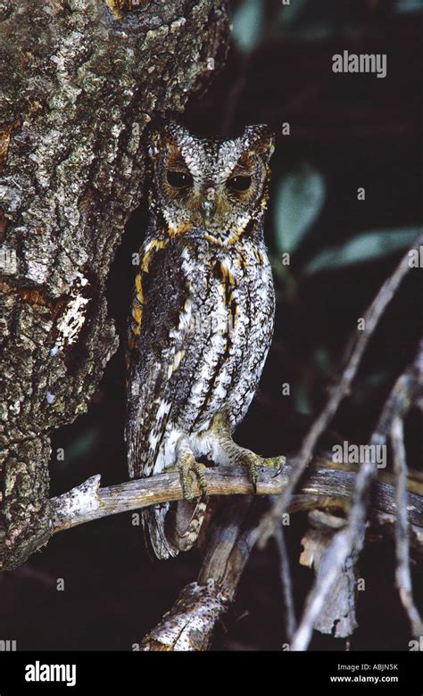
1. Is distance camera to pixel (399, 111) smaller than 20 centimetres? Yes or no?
No.
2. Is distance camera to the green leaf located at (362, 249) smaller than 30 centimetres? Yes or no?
No.
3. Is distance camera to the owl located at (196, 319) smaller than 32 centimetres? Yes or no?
No.
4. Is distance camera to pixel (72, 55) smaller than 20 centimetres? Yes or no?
No.
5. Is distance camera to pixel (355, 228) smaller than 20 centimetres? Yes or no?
No.
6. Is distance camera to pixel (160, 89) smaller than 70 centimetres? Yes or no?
Yes.
